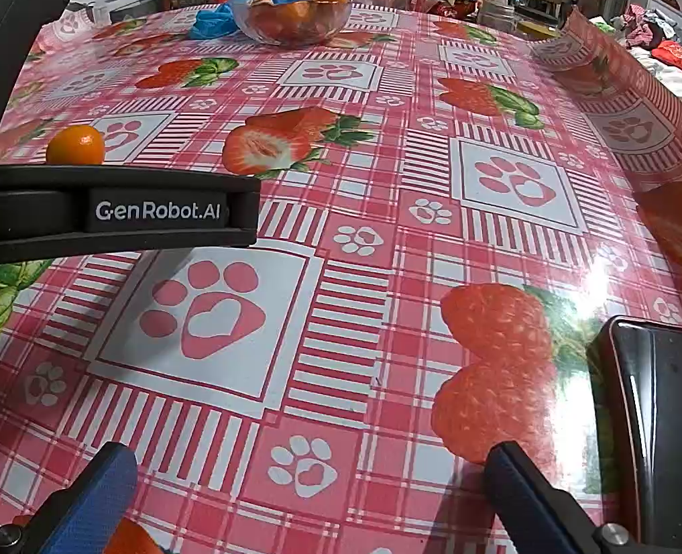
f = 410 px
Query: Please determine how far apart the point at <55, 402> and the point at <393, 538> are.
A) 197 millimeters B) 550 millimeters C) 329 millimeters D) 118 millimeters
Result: D
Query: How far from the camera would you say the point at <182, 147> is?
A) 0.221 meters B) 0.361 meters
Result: A
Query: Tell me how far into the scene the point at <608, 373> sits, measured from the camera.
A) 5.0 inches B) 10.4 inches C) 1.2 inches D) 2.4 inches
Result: A
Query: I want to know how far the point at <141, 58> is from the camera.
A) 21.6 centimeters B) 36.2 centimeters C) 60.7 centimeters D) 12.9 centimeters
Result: B
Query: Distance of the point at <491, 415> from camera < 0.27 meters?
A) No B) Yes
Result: B
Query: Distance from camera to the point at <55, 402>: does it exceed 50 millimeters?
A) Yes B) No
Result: A
